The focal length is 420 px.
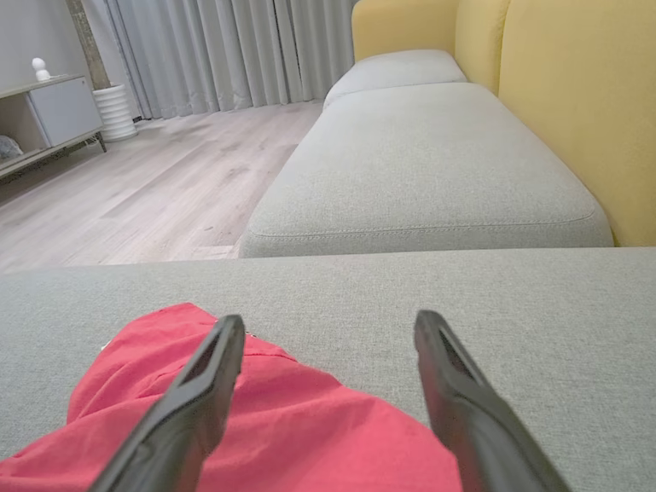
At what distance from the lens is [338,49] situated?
359.1 cm

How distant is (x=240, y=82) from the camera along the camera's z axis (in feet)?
12.524

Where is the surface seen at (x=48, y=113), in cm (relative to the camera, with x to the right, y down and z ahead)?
(-166.8, -78.6, 256.4)

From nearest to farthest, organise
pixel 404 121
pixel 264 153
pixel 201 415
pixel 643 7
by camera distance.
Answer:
pixel 201 415 → pixel 643 7 → pixel 404 121 → pixel 264 153

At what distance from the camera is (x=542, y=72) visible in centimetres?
101.5

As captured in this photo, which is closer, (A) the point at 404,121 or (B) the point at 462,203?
(B) the point at 462,203

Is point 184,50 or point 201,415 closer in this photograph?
point 201,415

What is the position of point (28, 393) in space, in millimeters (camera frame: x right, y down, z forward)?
(-248, 122, 331)

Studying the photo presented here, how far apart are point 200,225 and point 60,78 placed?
1.849m

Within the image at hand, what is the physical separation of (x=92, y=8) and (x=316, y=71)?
72.35 inches

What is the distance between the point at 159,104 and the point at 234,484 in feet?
14.135

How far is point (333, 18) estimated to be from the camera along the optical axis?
3500 mm

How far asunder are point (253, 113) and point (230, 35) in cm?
69.7

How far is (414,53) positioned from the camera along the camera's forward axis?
2.516 meters

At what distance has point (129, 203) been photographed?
1988 millimetres

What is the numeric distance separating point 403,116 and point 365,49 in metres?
2.054

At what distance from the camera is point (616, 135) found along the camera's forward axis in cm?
64.8

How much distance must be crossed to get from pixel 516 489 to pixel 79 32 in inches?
152.66

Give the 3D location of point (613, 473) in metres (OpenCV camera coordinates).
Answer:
(0.156, 0.124, 0.215)

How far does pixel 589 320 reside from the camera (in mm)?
327

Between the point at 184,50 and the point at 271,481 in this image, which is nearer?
the point at 271,481

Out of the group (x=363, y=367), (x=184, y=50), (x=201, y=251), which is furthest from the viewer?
(x=184, y=50)

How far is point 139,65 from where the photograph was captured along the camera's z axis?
3864 millimetres
